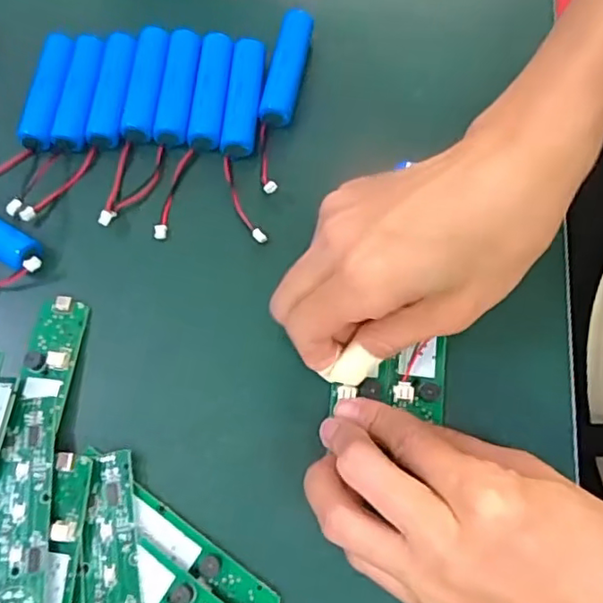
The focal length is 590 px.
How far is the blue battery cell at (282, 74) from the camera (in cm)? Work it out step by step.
Edges: (303, 9), (273, 123)
True size ≈ 6.7 cm
Size in the image = √((303 - 273)² + (123 - 9)²) = 118 px
Distance = focal length × true size / size in the image = 590 × 6.7 / 118 = 33.5 cm
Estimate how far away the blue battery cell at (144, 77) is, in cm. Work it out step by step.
Edges: (156, 27), (133, 141)
True size ≈ 6.7 cm
Size in the image = √((156 - 133)² + (141 - 27)²) = 116 px
Distance = focal length × true size / size in the image = 590 × 6.7 / 116 = 34.1 cm
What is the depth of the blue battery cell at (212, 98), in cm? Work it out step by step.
Edges: (220, 33), (201, 149)
True size ≈ 6.7 cm
Size in the image = √((220 - 201)² + (149 - 33)²) = 118 px
Distance = focal length × true size / size in the image = 590 × 6.7 / 118 = 33.5 cm
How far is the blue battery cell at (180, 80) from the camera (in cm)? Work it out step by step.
Edges: (186, 29), (167, 146)
True size ≈ 6.8 cm
Size in the image = √((186 - 167)² + (146 - 29)²) = 119 px
Distance = focal length × true size / size in the image = 590 × 6.8 / 119 = 33.7 cm
